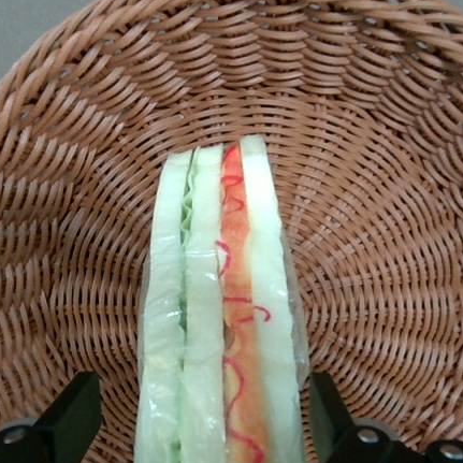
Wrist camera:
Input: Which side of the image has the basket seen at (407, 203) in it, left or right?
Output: right
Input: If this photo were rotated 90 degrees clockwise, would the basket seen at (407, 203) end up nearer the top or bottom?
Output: bottom
